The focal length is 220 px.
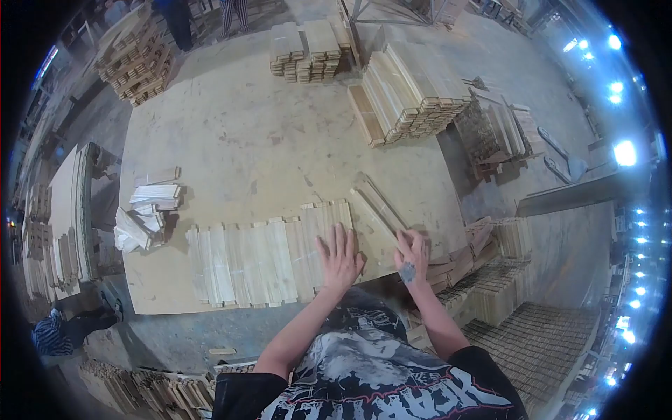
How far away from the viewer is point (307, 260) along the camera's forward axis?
22.53 inches

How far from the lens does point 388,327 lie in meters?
0.496

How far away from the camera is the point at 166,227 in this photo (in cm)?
54.3

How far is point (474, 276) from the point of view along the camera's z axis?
4.362 feet

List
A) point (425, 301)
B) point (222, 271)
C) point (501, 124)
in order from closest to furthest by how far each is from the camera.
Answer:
1. point (425, 301)
2. point (222, 271)
3. point (501, 124)

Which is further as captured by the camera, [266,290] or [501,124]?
[501,124]

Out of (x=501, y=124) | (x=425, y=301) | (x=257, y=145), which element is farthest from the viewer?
(x=501, y=124)

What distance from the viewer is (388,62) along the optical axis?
0.481 metres

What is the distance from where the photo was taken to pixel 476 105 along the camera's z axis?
1295 millimetres

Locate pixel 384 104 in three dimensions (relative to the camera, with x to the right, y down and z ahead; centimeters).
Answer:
(14.2, -31.1, 54.3)

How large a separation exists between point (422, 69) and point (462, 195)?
4.899ft

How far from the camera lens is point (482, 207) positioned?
1629 mm

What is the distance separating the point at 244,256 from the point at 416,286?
1.536 feet

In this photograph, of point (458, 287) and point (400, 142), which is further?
point (458, 287)

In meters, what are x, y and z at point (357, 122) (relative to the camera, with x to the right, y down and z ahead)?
(0.073, -0.299, 0.656)

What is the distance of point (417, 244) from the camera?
21.08 inches

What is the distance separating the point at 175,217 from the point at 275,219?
34.3 centimetres

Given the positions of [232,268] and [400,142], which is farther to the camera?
[400,142]

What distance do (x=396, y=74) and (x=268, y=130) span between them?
1.370 ft

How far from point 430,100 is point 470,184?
4.927ft

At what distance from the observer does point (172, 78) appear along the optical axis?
0.582 meters

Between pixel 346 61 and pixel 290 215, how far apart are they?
0.603 metres

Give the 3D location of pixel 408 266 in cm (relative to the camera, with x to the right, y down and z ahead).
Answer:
(18.7, 13.3, 51.8)
